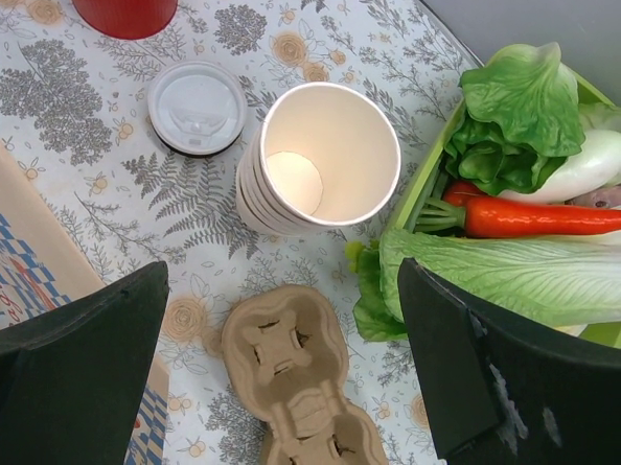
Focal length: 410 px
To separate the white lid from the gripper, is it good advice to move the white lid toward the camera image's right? No.
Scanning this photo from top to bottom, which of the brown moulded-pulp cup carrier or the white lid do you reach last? The brown moulded-pulp cup carrier.
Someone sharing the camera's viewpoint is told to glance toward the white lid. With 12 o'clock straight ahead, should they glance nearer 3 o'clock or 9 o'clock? 9 o'clock.
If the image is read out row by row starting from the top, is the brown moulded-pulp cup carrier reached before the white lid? No.
